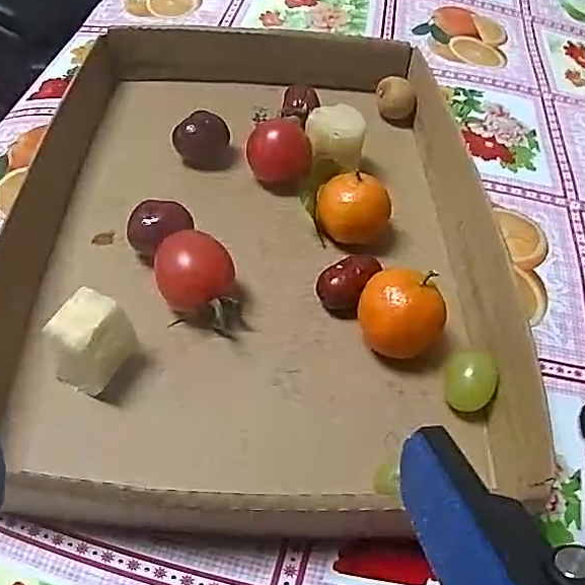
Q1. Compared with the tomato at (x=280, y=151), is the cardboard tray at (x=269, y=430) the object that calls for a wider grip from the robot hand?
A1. yes

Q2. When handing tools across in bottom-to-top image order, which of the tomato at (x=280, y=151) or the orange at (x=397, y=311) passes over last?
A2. the tomato

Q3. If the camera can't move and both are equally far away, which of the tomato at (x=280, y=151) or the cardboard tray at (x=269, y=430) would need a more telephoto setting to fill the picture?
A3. the tomato

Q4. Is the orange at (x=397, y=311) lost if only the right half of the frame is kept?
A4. no

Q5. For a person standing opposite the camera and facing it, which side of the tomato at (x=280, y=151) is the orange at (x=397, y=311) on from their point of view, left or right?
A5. left

